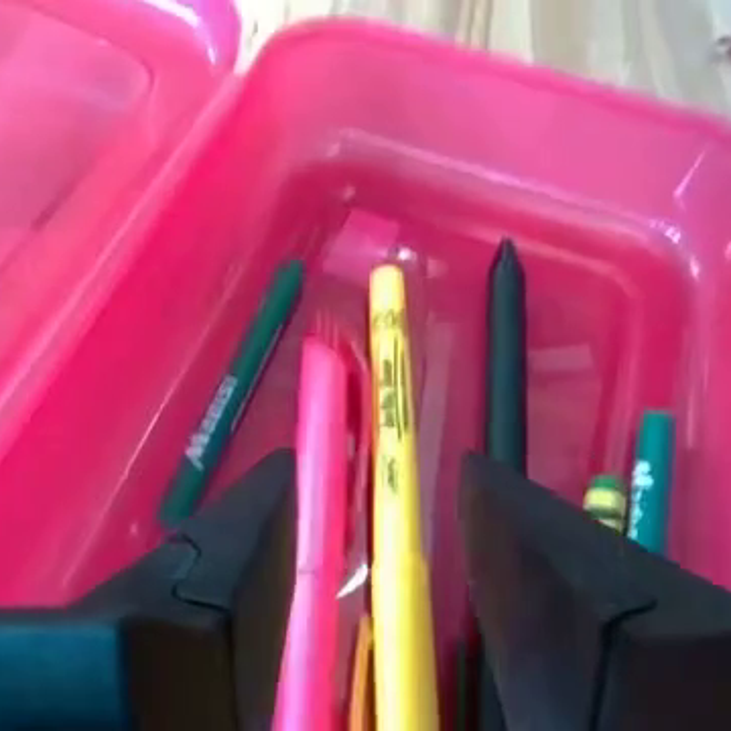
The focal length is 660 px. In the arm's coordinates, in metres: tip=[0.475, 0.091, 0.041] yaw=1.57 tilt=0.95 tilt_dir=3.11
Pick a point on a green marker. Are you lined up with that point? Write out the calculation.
Green marker: pixel (222, 407)
Spot straight below the gripper: (372, 542)
Gap right in the picture ≈ -0.032 m
Gap up in the picture ≈ 0.030 m
Picture right, in the arm's axes = (cos(yaw), sin(yaw)) = (cos(1.57), sin(1.57)) = (0.001, 1.000)
Picture up, in the arm's axes = (-sin(yaw), cos(yaw)) = (-1.000, 0.001)
Move = gap right · picture right + gap up · picture up = -0.032 · (0.001, 1.000) + 0.030 · (-1.000, 0.001) = (-0.030, -0.032) m
Goal = tip + move = (0.475, 0.091) + (-0.030, -0.032) = (0.445, 0.059) m
Distance to move = √((-0.030)² + (-0.032)²) = 0.044 m
Lined up (within 0.02 m)? 0.044 ≥ 0.02, so no
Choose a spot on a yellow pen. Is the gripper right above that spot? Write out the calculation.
Yellow pen: pixel (386, 386)
Spot straight below the gripper: (372, 542)
Gap right in the picture ≈ 0.005 m
Gap up in the picture ≈ 0.035 m
Picture right, in the arm's axes = (cos(yaw), sin(yaw)) = (cos(1.57), sin(1.57)) = (0.001, 1.000)
Picture up, in the arm's axes = (-sin(yaw), cos(yaw)) = (-1.000, 0.001)
Move = gap right · picture right + gap up · picture up = 0.005 · (0.001, 1.000) + 0.035 · (-1.000, 0.001) = (-0.035, 0.005) m
Goal = tip + move = (0.475, 0.091) + (-0.035, 0.005) = (0.440, 0.096) m
Distance to move = √((-0.035)² + 0.005²) = 0.035 m
Lined up (within 0.02 m)? 0.035 ≥ 0.02, so no
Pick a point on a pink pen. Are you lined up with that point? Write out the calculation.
Pink pen: pixel (319, 437)
Spot straight below the gripper: (372, 542)
Gap right in the picture ≈ -0.010 m
Gap up in the picture ≈ 0.022 m
Picture right, in the arm's axes = (cos(yaw), sin(yaw)) = (cos(1.57), sin(1.57)) = (0.001, 1.000)
Picture up, in the arm's axes = (-sin(yaw), cos(yaw)) = (-1.000, 0.001)
Move = gap right · picture right + gap up · picture up = -0.010 · (0.001, 1.000) + 0.022 · (-1.000, 0.001) = (-0.022, -0.010) m
Goal = tip + move = (0.475, 0.091) + (-0.022, -0.010) = (0.453, 0.081) m
Distance to move = √((-0.022)² + (-0.010)²) = 0.024 m
Lined up (within 0.02 m)? 0.024 ≥ 0.02, so no
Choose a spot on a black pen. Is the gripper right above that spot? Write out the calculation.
Black pen: pixel (502, 356)
Spot straight below the gripper: (372, 542)
Gap right in the picture ≈ 0.033 m
Gap up in the picture ≈ 0.044 m
Picture right, in the arm's axes = (cos(yaw), sin(yaw)) = (cos(1.57), sin(1.57)) = (0.001, 1.000)
Picture up, in the arm's axes = (-sin(yaw), cos(yaw)) = (-1.000, 0.001)
Move = gap right · picture right + gap up · picture up = 0.033 · (0.001, 1.000) + 0.044 · (-1.000, 0.001) = (-0.044, 0.033) m
Goal = tip + move = (0.475, 0.091) + (-0.044, 0.033) = (0.431, 0.124) m
Distance to move = √((-0.044)² + 0.033²) = 0.055 m
Lined up (within 0.02 m)? 0.055 ≥ 0.02, so no
